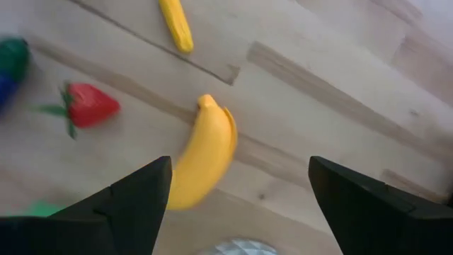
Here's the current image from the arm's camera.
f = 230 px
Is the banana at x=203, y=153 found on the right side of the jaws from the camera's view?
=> nope
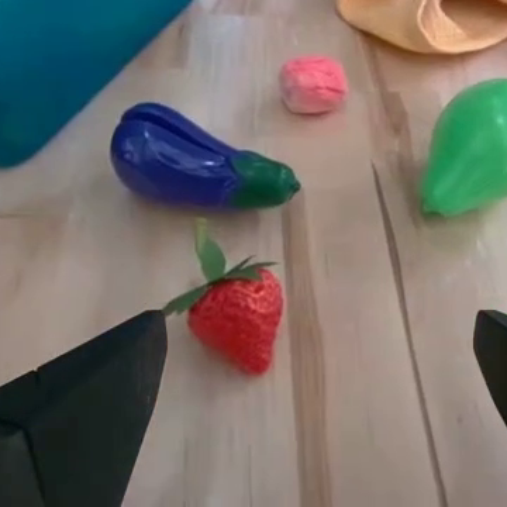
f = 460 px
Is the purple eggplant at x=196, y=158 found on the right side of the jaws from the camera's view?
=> nope
